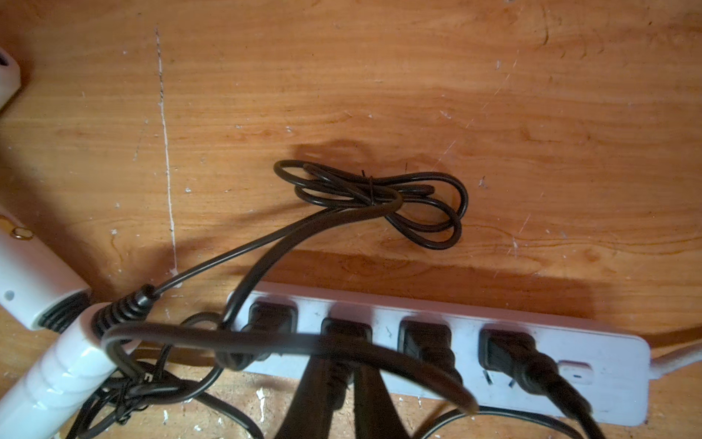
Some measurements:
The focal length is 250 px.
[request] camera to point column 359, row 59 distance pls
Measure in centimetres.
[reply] I'd estimate 17.5 centimetres.
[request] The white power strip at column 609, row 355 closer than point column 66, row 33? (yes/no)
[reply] yes
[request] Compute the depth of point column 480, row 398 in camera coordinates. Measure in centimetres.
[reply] Approximately 14.4 centimetres.
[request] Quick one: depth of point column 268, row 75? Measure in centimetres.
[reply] Somewhere near 17.6 centimetres.
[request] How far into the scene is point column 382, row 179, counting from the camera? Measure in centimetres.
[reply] Its depth is about 16.3 centimetres.
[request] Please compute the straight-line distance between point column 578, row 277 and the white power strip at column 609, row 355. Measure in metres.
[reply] Roughly 0.045 metres in a straight line.
